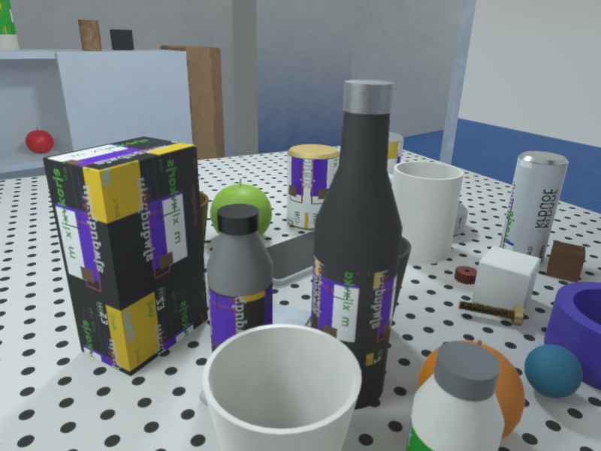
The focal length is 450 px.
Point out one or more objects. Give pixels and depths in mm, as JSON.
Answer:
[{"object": "gear", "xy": [465, 274], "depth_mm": 510}, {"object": "box", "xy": [131, 246], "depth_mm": 333}, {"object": "mug", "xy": [427, 207], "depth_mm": 530}, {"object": "can", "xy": [308, 182], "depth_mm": 615}]

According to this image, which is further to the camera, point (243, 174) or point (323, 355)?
point (243, 174)

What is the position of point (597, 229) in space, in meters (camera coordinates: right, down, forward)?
(0.445, 0.006, 0.674)

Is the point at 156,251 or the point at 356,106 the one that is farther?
the point at 156,251

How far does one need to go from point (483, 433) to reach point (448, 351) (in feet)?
0.13

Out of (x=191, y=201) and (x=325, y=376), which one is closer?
(x=325, y=376)

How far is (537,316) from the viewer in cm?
45.5

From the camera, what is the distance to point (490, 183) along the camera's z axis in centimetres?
88.5

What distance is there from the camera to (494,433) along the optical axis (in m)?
0.22

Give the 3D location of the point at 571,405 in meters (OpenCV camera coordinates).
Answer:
(0.207, 0.138, 0.345)

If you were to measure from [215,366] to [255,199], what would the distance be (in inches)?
12.99

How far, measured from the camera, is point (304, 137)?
2870mm

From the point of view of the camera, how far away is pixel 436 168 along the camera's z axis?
587mm

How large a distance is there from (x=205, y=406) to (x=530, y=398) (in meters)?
0.25

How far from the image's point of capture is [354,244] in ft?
0.93

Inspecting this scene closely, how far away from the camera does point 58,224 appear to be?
1.120 ft

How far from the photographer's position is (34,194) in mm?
762

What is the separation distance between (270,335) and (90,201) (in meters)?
0.15
